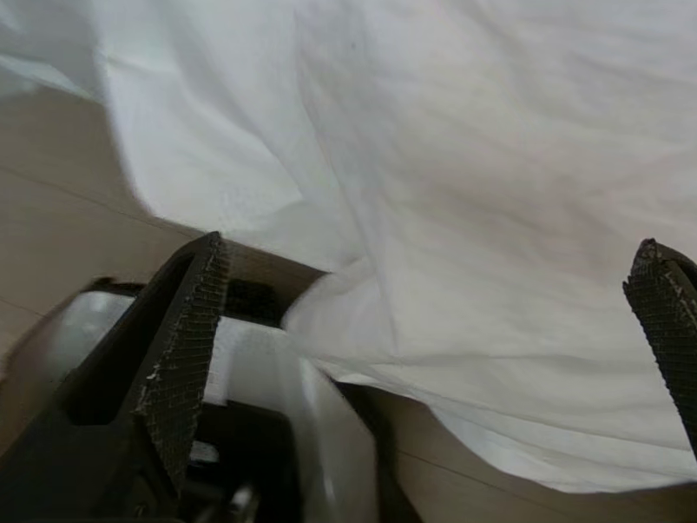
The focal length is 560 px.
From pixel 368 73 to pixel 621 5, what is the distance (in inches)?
3.01

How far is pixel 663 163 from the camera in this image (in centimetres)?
17.7

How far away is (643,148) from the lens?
17.6cm

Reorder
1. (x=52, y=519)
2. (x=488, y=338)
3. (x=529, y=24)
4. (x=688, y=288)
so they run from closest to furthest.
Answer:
(x=52, y=519) → (x=688, y=288) → (x=529, y=24) → (x=488, y=338)

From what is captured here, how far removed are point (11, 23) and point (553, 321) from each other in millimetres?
332

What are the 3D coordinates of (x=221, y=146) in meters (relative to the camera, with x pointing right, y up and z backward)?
(-0.061, 0.056, -0.280)

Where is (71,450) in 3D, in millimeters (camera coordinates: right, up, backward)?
(-35, -24, -73)

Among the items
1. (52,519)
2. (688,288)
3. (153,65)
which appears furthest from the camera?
(153,65)

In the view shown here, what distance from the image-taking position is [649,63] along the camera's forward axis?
161mm

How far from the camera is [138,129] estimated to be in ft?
0.946

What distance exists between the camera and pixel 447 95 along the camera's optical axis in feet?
0.594

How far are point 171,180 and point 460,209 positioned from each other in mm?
158

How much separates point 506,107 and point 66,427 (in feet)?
0.501

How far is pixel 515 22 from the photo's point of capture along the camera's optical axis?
0.164 meters

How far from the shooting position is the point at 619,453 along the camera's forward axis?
0.953 feet

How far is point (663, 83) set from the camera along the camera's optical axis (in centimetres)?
16.3

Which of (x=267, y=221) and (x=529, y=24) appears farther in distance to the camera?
(x=267, y=221)

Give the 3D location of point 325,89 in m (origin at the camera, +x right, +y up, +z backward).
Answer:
(-0.007, 0.057, -0.191)

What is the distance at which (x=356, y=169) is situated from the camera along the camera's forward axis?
0.209 meters

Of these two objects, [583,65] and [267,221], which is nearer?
[583,65]

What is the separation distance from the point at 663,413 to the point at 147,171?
26.7cm
